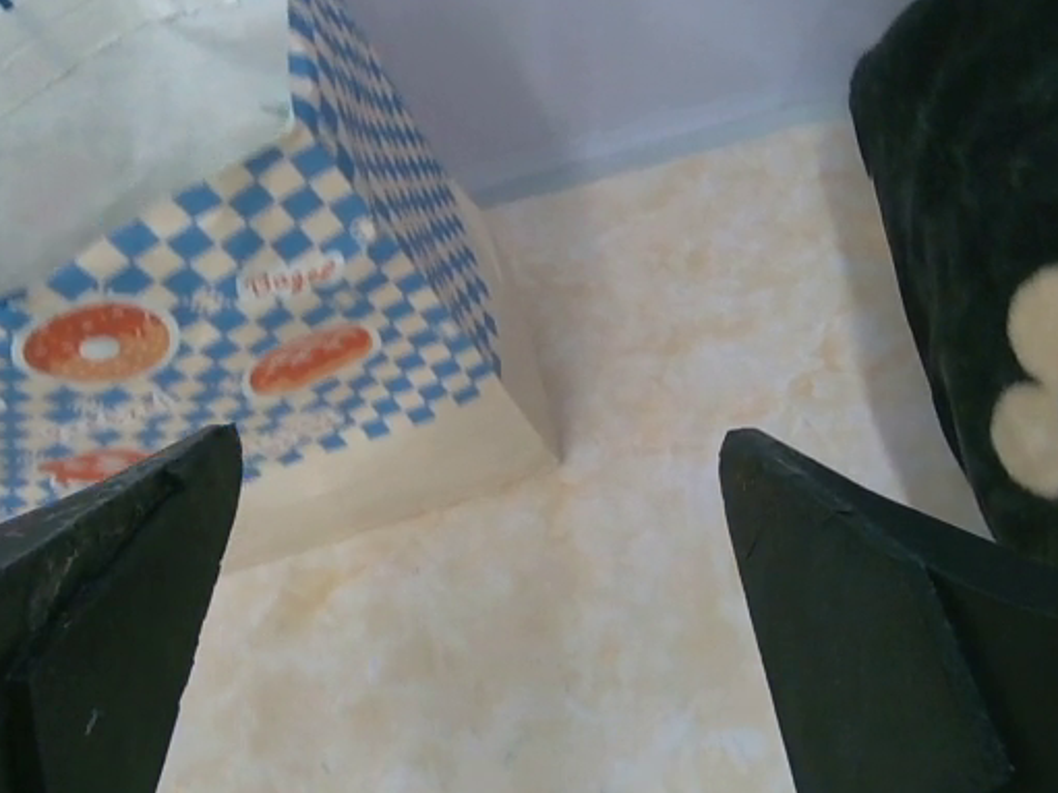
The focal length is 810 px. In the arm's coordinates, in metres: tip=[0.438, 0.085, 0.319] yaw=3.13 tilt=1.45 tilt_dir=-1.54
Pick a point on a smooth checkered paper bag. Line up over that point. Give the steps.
Smooth checkered paper bag: pixel (181, 116)
Going straight down, the gripper lands at: (682, 690)
Offset right in the picture ≈ -0.219 m
Offset up in the picture ≈ 0.279 m
Picture right, in the arm's axes = (cos(yaw), sin(yaw)) = (cos(3.13), sin(3.13)) = (-1.000, 0.012)
Picture up, in the arm's axes = (-sin(yaw), cos(yaw)) = (-0.012, -1.000)
Move = offset right * picture right + offset up * picture up = -0.219 * (-1.000, 0.012) + 0.279 * (-0.012, -1.000) = (0.216, -0.282) m
Goal = tip + move = (0.438, 0.085) + (0.216, -0.282) = (0.654, -0.197) m
Length of the move = sqrt(0.216^2 + (-0.282)^2) = 0.355 m
Lined up before moving (within 0.02 m)? 0.355 >= 0.02, so no
